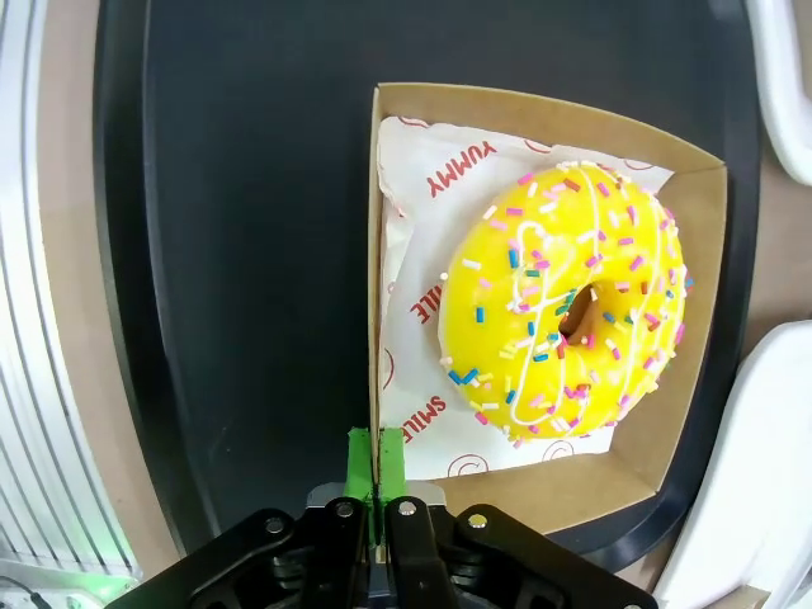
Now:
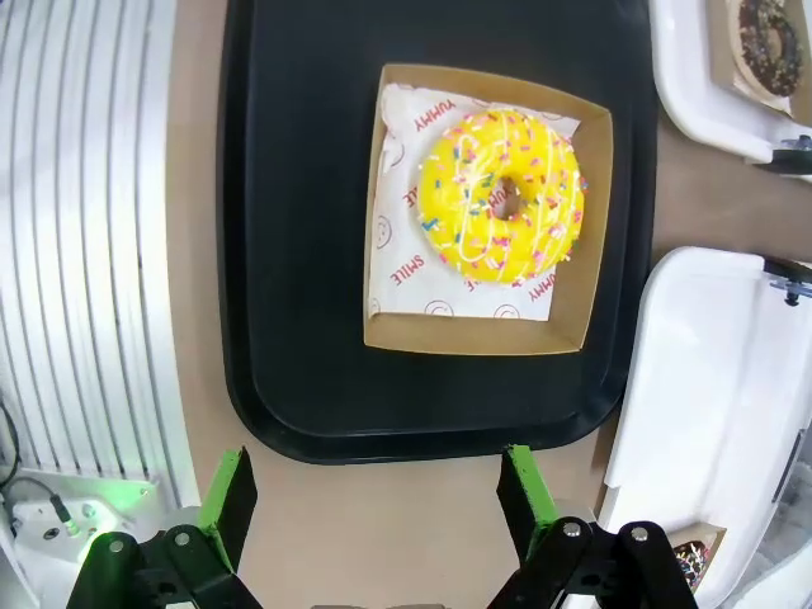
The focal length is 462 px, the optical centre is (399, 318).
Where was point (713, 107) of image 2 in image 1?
out of view
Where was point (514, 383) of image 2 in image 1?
hidden
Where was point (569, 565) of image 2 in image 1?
on the gripper
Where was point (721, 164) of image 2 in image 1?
out of view
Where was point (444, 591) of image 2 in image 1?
out of view
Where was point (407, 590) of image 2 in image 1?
out of view
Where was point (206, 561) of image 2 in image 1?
on the gripper
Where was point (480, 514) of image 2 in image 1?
out of view
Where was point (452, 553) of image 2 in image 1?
out of view
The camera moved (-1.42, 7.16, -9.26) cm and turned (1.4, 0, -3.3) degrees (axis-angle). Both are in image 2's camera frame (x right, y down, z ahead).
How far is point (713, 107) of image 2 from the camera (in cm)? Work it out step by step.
In image 1: out of view, so can't triangulate
Depth ≈ 21.9 cm
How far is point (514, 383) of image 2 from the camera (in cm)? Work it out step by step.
In image 1: hidden, so can't triangulate
Depth ≈ 26.7 cm
